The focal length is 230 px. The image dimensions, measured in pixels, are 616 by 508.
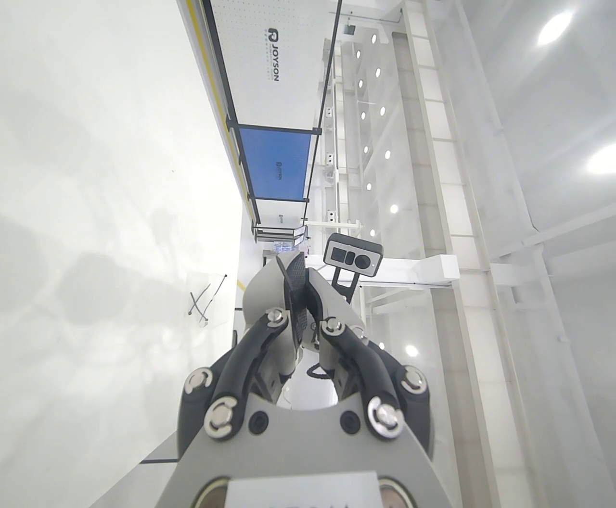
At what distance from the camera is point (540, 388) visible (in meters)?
2.523

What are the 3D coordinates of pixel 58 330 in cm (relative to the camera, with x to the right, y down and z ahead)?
(-18.2, 4.5, 15.5)

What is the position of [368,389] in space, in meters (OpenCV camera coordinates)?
(0.019, 0.037, 0.066)

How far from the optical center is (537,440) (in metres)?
2.401

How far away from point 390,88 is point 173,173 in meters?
6.222

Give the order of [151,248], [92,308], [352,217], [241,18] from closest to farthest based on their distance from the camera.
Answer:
1. [92,308]
2. [151,248]
3. [241,18]
4. [352,217]

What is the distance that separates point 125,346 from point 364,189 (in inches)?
226.35

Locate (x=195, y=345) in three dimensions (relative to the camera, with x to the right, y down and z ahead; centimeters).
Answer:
(-20.4, 14.3, 39.9)

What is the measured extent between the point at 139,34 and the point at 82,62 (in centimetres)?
10.7

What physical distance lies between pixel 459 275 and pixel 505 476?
2.619 meters

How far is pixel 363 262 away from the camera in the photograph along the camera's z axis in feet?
0.818

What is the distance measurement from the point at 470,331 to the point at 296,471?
4064mm

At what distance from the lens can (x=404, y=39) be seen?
4.542m

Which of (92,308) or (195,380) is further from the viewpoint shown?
(92,308)

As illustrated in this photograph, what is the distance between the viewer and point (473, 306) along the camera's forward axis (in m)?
3.338

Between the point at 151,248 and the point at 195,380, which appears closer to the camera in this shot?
the point at 195,380

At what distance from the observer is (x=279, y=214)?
371.8 cm

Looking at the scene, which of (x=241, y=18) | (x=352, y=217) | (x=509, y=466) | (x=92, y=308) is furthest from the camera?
(x=352, y=217)

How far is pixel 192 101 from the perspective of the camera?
1.162ft

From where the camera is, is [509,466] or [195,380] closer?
[195,380]

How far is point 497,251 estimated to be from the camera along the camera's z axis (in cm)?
324.0

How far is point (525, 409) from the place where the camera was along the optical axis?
8.631 feet

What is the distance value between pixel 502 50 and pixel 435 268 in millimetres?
3365
